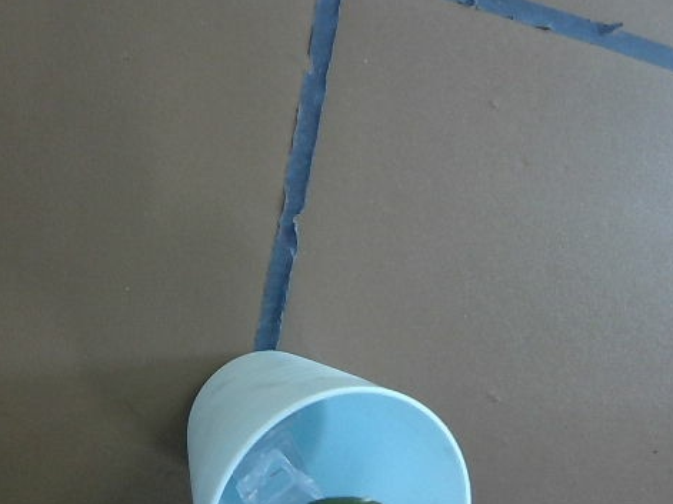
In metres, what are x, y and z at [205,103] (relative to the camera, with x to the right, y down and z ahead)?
(-0.047, -0.053, 0.235)

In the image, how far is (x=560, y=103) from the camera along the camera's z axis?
0.293 metres

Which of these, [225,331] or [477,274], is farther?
[477,274]

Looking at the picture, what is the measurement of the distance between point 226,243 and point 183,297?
0.083ft

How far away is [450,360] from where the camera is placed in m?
0.285

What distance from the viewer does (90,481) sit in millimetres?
234

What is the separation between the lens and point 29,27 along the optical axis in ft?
0.691

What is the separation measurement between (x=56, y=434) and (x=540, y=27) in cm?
25.0

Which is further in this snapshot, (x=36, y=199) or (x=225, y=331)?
(x=225, y=331)

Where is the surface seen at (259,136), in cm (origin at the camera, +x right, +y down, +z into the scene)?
(-2.9, -4.3, 24.4)

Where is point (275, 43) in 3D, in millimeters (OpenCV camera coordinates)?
(-23, -77, 242)

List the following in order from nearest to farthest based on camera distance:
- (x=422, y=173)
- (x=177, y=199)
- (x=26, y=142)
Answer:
(x=26, y=142), (x=177, y=199), (x=422, y=173)

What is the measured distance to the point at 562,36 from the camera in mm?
289

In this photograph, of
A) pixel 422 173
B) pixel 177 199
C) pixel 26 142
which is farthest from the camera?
pixel 422 173

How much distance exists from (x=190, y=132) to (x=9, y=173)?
2.45 inches

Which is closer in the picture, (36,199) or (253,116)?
(36,199)

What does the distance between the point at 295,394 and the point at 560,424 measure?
7.13 inches

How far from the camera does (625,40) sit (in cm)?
30.2

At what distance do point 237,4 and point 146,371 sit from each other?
0.448 feet

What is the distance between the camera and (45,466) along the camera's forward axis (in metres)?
0.227

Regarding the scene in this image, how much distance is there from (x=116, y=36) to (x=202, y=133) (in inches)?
1.72

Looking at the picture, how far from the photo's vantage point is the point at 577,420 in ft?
1.032

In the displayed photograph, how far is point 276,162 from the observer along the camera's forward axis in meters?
0.247
